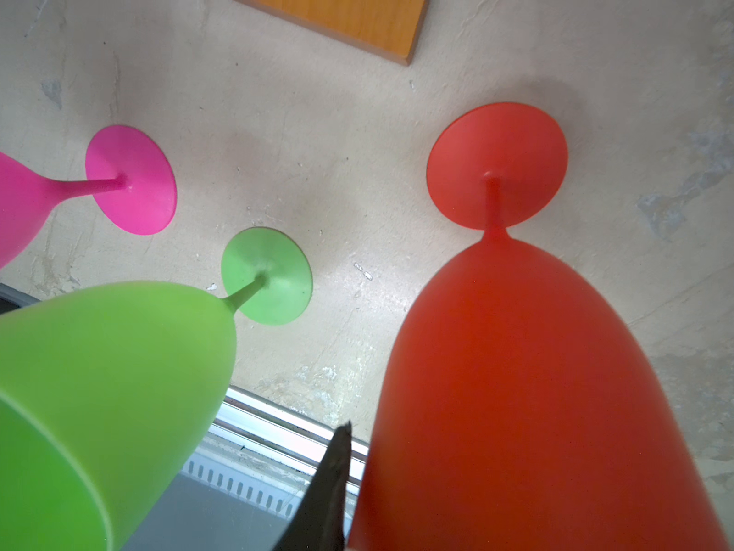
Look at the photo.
Input: Point (635, 108) to point (686, 382), how far? In mm, please.
Output: 181
Input: whether point (266, 329) is farther from the viewer than point (459, 164)
Output: Yes
Input: Length of the straight line joining point (289, 328) and point (109, 295)? In mm, please.
Output: 145
Input: Who is nearer to the camera, point (686, 382) or point (109, 295)?
Output: point (109, 295)
